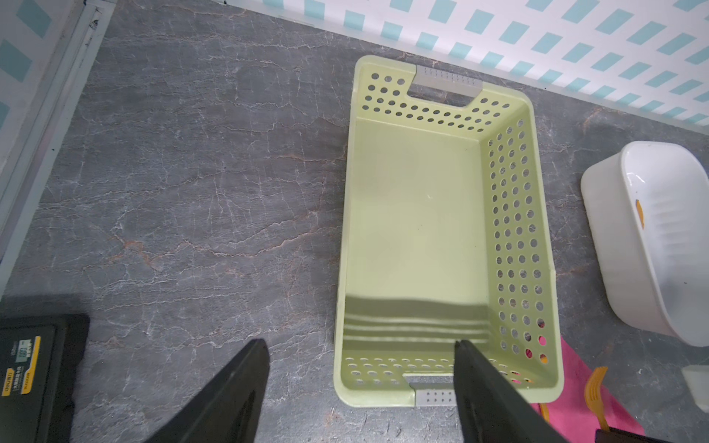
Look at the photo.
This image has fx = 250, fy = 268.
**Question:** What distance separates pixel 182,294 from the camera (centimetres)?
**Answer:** 24.7 cm

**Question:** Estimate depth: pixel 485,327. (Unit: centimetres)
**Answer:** 30.2 cm

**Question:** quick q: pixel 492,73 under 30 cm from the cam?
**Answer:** no

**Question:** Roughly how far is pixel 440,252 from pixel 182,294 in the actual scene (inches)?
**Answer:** 11.3 in

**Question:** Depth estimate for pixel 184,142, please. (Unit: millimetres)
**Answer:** 280 mm

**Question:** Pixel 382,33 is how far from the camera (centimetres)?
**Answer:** 39.5 cm

